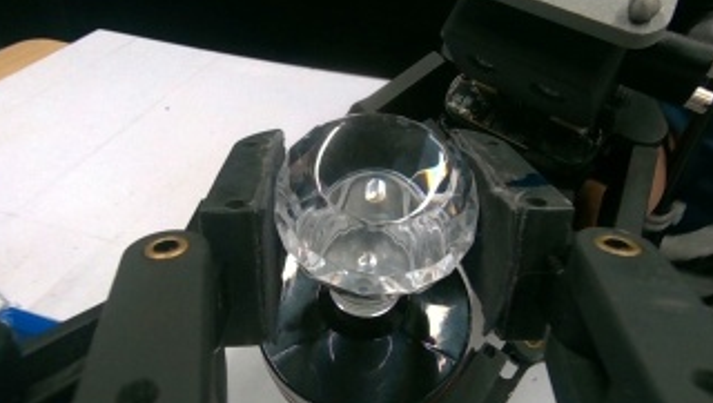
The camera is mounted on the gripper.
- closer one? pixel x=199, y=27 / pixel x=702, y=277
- The closer one is pixel x=199, y=27.
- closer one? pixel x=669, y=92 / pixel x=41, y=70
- The closer one is pixel x=669, y=92.
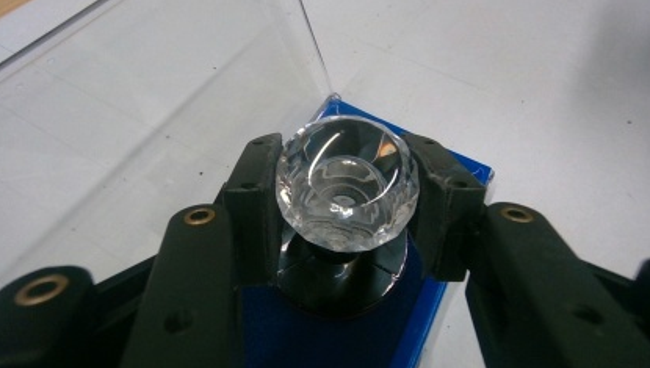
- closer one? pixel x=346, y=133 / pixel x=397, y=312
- The closer one is pixel x=346, y=133.
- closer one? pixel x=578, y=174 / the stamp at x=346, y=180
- The closer one is the stamp at x=346, y=180.
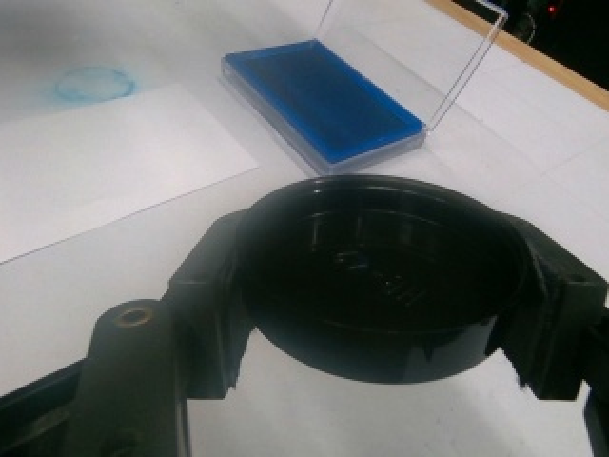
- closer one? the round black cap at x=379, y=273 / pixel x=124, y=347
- The closer one is pixel x=124, y=347.
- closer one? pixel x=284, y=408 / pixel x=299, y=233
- The closer one is pixel x=299, y=233.
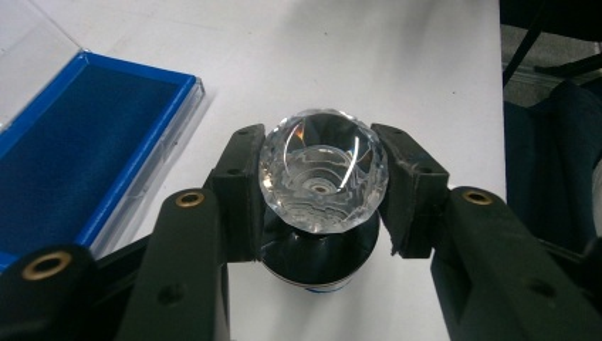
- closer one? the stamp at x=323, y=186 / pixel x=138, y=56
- The closer one is the stamp at x=323, y=186.
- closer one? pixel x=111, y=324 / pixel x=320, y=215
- The closer one is pixel x=111, y=324.
